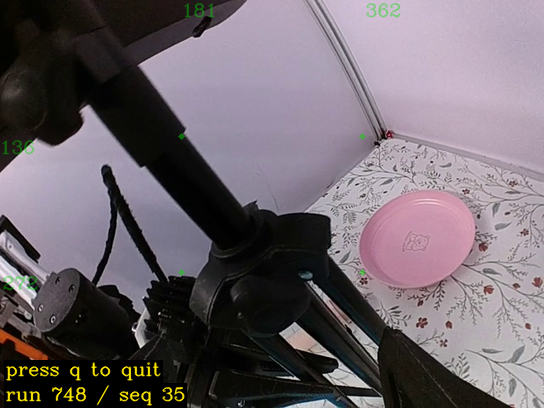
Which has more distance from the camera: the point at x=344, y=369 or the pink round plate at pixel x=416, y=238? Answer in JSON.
{"result": "pink round plate at pixel x=416, y=238"}
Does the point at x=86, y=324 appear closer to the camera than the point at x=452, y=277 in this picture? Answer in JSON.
{"result": true}
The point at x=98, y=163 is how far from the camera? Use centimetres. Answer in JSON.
{"result_cm": 54.0}
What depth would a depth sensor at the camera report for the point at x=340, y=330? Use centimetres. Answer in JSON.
{"result_cm": 16.1}
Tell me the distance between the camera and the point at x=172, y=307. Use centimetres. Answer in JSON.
{"result_cm": 12.3}
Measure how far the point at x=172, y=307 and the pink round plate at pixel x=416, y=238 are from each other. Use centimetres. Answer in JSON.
{"result_cm": 42.6}
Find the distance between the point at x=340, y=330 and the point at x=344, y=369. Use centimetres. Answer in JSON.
{"result_cm": 25.2}
